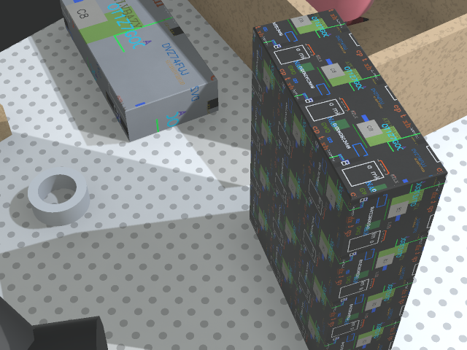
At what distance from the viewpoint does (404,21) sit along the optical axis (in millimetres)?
809

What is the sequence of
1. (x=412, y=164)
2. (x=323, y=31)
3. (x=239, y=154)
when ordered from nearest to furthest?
1. (x=412, y=164)
2. (x=323, y=31)
3. (x=239, y=154)

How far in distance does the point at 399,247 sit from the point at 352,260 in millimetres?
30

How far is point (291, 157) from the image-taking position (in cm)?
48.4

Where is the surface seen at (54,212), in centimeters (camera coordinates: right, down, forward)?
(-14.6, 3.1, 63.1)

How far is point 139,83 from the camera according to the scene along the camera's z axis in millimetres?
696

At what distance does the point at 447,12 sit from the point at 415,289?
30.3 centimetres

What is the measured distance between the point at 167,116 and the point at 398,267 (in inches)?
11.79

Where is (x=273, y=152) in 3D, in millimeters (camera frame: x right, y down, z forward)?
(27, -15, 522)

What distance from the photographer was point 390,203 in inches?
16.44

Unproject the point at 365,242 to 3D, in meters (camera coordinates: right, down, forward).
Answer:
(0.075, 0.038, 0.439)

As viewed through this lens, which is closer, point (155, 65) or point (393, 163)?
point (393, 163)

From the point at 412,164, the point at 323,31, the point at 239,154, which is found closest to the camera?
the point at 412,164

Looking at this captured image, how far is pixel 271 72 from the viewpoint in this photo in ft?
1.567

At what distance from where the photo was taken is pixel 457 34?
0.621 m

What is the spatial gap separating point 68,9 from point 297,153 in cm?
38.7

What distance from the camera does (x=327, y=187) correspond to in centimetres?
43.3

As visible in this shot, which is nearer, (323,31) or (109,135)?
(323,31)

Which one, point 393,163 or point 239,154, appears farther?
point 239,154

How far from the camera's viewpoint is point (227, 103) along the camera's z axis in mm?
736

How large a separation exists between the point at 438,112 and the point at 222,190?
0.207 meters

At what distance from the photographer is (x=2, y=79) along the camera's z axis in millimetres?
760

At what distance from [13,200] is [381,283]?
33.6 cm
